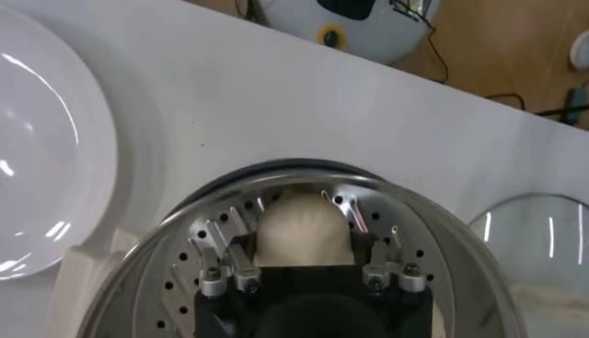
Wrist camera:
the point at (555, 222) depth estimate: 42.1 centimetres
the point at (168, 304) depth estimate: 26.8 centimetres
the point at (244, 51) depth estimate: 36.7 centimetres
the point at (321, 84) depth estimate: 38.0 centimetres
